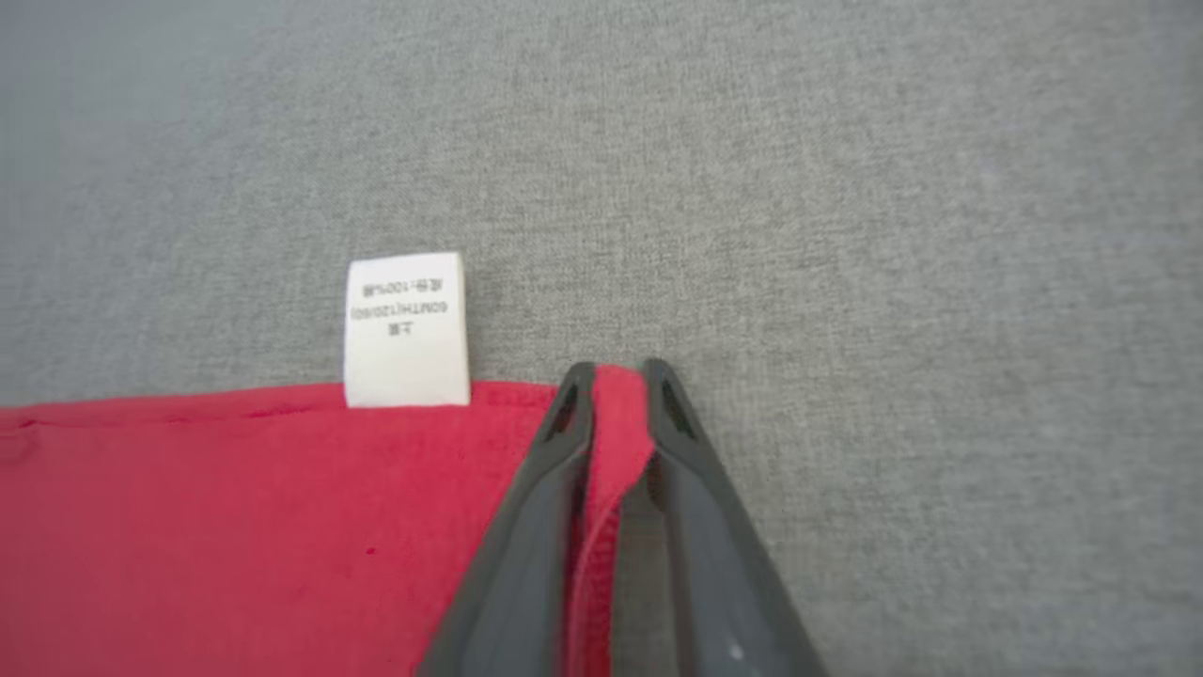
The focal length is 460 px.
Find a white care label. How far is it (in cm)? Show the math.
Position in the image: (407, 330)
Endpoints: (403, 256), (407, 404)
Span in pixels = sqrt((407 - 403)^2 + (404 - 256)^2) = 148 px
Physical span: about 3.2 cm
Distance from the camera = focal length * physical span / span in pixels = 460 * 3.2 / 148 = 9.9 cm
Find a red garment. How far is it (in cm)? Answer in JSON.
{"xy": [244, 527], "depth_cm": 9.8}
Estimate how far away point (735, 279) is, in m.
0.100
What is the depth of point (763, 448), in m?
0.089
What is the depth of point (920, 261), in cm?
9.4
